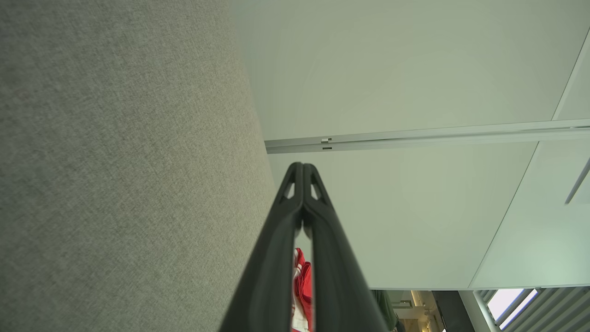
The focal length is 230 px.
A string stretched from the point at column 161, row 223 to the point at column 125, row 199 would measure four centimetres.
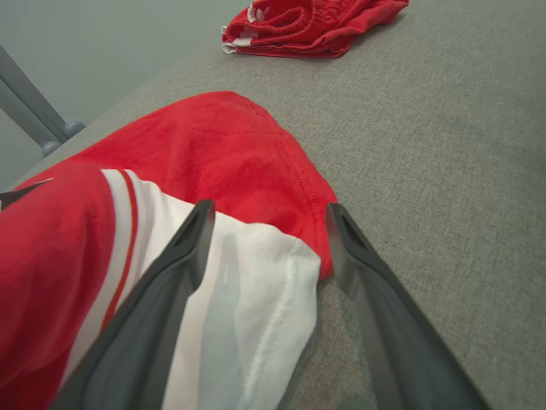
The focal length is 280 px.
A string stretched from the point at column 382, row 185 to the point at column 483, row 142 would measure seven centimetres.
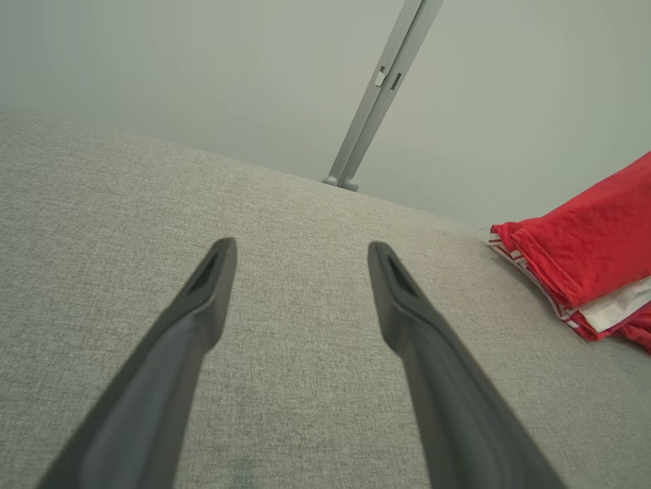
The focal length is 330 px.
A string stretched from the point at column 553, row 355 to the point at column 211, row 76 would measure sixty-three centimetres.
